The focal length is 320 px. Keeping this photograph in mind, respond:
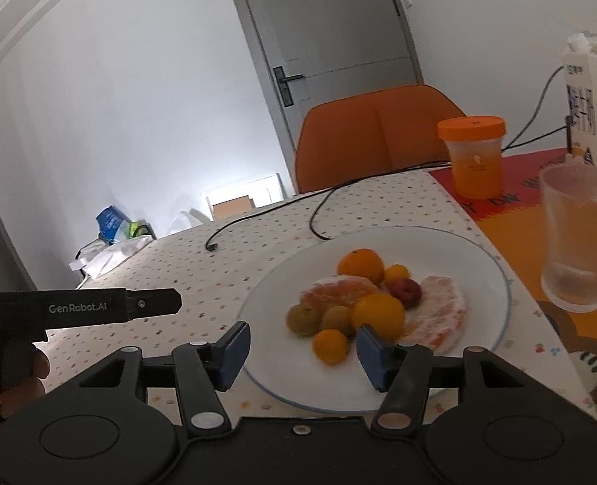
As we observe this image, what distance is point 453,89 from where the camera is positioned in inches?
49.03

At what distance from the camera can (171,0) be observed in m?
1.37

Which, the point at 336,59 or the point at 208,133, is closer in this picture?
the point at 336,59

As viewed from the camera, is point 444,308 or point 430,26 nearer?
point 444,308

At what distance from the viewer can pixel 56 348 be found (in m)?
0.36

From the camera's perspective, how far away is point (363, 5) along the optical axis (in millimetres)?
1385

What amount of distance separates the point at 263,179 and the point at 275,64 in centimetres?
68.3

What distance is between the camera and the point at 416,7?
1.20 m

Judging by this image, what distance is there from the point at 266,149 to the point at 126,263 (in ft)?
4.36

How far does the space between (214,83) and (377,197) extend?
4.980 feet

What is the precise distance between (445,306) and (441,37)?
1.45 m

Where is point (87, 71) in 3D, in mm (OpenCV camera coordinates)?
(-1393, -1143, 1531)

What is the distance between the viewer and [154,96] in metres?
1.64

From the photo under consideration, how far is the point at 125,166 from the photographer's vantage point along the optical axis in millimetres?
1833

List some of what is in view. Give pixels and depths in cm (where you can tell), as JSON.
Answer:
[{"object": "ribbed glass", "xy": [583, 244]}, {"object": "milk carton", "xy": [595, 112]}, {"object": "white plate", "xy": [472, 253], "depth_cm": 23.5}, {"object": "orange-lidded cup", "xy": [474, 159], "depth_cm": 37.5}, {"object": "red fruit", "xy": [406, 290], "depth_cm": 24.1}]

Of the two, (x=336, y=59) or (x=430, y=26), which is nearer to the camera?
(x=430, y=26)

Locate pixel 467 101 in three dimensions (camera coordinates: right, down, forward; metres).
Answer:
(0.731, -0.621, 1.147)

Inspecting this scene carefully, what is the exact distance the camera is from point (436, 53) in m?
1.25
